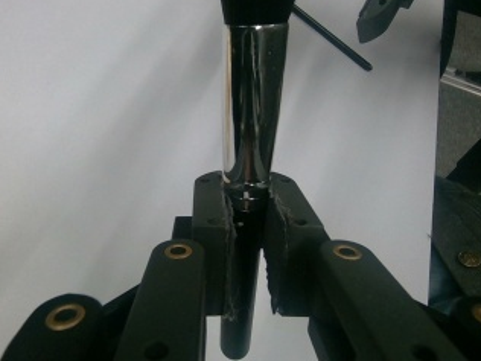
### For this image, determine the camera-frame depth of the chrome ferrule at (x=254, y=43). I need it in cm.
Approx. 7.6 cm.

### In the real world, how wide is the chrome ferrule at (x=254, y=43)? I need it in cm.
Approx. 1.4 cm.

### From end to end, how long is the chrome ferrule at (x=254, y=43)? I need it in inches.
Approx. 1.9 in.

